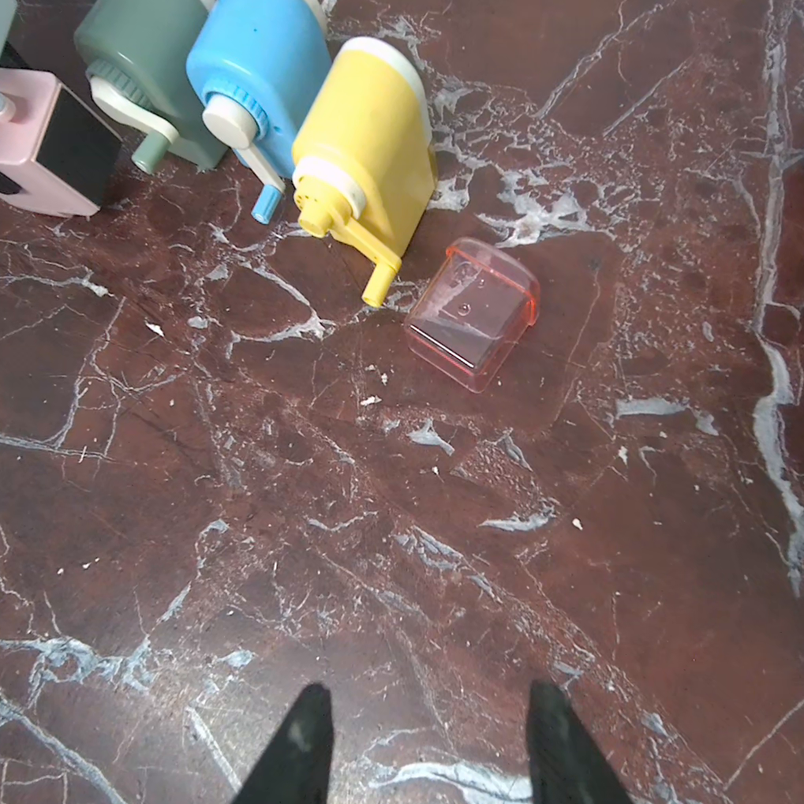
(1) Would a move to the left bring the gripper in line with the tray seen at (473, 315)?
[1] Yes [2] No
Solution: 2
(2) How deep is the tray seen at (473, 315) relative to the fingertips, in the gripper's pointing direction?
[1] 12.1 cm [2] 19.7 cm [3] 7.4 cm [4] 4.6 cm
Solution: 2
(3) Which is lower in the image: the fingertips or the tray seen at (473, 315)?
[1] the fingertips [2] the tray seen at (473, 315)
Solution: 1
